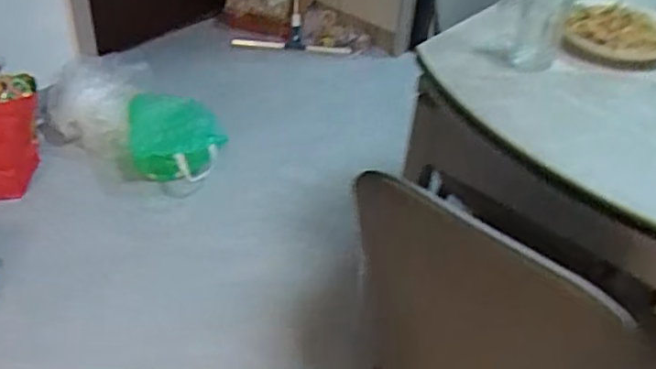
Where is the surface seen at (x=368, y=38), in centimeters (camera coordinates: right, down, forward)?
(15.7, -57.6, 257.4)

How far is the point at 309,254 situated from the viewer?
5.946 ft

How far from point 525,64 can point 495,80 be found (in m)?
0.065

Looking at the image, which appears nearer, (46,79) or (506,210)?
(506,210)

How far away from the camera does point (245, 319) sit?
1658 mm

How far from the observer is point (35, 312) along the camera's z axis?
1.587 meters

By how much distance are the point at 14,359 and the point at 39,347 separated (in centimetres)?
6.2

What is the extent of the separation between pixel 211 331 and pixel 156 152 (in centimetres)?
58.1

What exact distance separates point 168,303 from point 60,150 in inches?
26.02

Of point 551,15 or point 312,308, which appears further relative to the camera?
point 312,308

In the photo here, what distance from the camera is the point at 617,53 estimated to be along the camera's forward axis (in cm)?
111.3

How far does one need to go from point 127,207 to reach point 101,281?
24.6cm

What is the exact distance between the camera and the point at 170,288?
1705 millimetres

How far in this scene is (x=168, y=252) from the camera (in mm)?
1774

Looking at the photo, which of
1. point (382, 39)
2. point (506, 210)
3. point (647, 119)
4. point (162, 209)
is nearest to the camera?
point (647, 119)

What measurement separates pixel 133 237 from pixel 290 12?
120.4 cm

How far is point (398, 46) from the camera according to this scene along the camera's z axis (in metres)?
2.504

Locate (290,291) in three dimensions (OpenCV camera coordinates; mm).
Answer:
(-102, 286, 1734)

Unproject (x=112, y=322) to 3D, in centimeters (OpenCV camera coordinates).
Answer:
(-54.8, 35.1, 160.8)

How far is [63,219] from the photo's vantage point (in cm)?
178.5

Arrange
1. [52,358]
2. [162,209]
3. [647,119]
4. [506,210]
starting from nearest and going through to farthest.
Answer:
[647,119] → [506,210] → [52,358] → [162,209]

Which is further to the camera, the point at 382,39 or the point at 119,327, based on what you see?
the point at 382,39

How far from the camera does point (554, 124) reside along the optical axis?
1.005 m
